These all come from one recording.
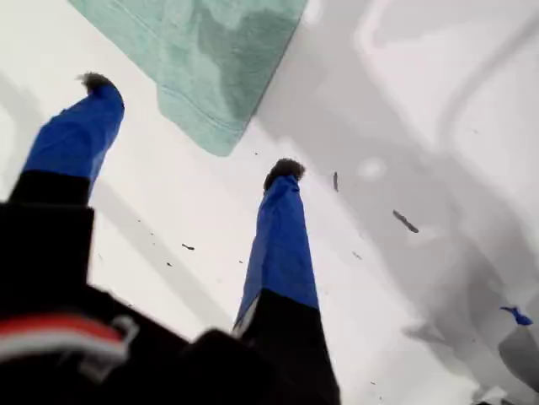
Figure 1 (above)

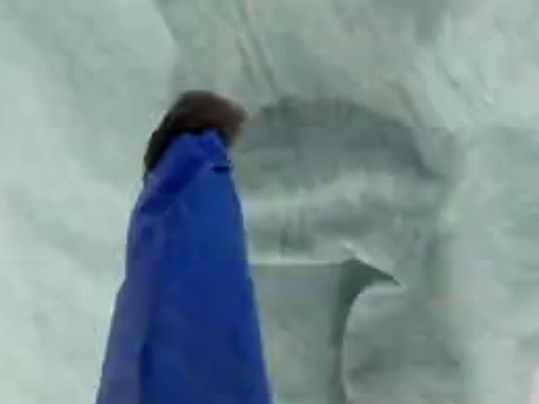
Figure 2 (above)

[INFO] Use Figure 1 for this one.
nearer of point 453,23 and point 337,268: point 453,23
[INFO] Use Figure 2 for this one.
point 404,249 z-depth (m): 0.243
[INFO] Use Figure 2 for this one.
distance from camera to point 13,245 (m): 0.319
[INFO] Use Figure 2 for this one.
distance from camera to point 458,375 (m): 0.251
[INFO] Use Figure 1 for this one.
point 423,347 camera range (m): 0.231
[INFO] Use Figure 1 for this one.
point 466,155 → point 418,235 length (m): 0.046
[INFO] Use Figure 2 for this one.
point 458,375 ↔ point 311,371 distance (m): 0.038
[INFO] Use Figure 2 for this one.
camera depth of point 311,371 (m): 0.269
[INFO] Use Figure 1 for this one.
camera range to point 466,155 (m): 0.173
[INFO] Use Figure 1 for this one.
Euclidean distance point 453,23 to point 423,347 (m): 0.166
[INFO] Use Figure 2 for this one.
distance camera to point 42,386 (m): 0.331
